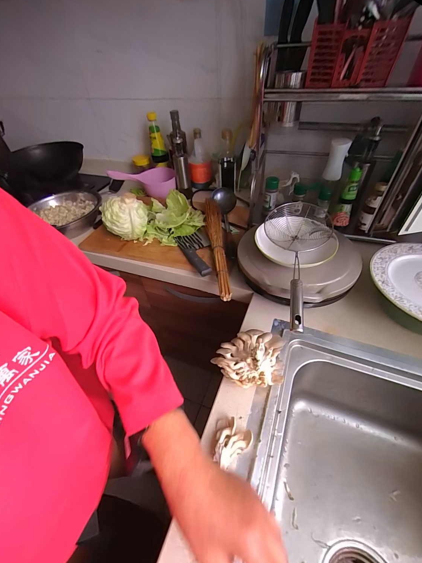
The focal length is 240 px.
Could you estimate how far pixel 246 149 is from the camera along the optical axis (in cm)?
81.1

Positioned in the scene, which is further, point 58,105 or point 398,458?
point 58,105

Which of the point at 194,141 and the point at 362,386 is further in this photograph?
the point at 194,141

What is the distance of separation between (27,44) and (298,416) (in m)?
1.719

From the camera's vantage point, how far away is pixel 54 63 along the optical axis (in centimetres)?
99.7

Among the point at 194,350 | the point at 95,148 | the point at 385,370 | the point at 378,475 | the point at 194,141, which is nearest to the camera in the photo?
the point at 385,370

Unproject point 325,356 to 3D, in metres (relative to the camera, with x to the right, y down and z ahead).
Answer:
(0.232, 0.152, 0.488)

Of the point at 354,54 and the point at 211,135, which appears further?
the point at 211,135

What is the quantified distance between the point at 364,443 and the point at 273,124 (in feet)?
2.720

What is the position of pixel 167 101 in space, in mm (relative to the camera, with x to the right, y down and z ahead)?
(-176, -729, 959)

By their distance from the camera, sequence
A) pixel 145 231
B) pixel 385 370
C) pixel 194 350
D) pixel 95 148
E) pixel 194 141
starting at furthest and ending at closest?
pixel 95 148, pixel 194 350, pixel 194 141, pixel 145 231, pixel 385 370

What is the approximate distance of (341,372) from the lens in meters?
0.493

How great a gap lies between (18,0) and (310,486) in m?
1.896

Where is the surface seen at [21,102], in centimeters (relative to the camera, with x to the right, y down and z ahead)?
(-91.5, -86.4, 114.1)

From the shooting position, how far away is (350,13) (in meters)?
0.480

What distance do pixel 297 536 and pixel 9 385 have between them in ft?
1.877

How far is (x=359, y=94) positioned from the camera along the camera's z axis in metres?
0.508

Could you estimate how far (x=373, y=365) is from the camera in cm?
46.3

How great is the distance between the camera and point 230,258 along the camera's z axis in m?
0.651

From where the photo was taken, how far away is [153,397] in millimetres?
254

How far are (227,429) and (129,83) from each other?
4.296ft

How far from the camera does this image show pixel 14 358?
0.166m

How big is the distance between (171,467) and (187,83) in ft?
3.790
